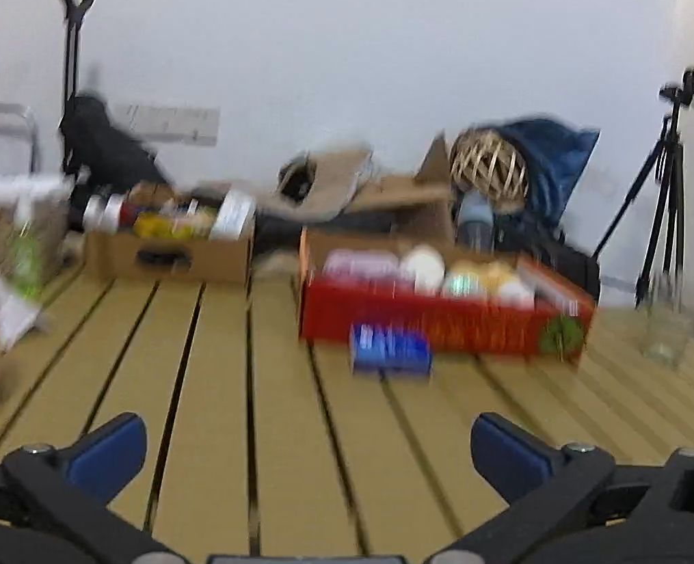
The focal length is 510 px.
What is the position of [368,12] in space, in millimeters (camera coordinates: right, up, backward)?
(63, 666, -1141)

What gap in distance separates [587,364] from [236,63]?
0.999 meters

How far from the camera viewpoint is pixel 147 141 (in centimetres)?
113.1

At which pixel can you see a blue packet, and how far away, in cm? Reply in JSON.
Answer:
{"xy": [390, 348], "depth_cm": 47.2}

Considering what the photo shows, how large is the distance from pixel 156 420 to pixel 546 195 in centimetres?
104.3

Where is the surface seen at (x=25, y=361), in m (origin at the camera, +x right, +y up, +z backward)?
(-0.281, -0.070, -0.380)

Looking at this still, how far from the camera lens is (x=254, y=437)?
1.154ft

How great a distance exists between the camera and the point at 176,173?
1171mm

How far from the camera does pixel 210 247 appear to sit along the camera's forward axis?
24.43 inches

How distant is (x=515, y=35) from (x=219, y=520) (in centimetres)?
136.4

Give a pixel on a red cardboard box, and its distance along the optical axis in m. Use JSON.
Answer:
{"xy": [442, 322], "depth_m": 0.513}

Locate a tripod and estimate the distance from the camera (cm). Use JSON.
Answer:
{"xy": [664, 194], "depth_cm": 113.7}

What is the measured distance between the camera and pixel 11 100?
3.328 ft

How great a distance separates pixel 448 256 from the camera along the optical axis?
729mm

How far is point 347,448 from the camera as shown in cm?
34.8

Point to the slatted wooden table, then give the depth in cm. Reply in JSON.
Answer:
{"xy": [246, 379], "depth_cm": 43.5}

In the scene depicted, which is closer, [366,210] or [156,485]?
[156,485]

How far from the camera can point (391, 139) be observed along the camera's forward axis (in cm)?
124.5

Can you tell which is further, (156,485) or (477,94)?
(477,94)

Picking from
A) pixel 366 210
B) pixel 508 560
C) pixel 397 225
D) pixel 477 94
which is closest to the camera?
pixel 508 560

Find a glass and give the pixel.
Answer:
(670, 322)

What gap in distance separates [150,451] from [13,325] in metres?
0.245
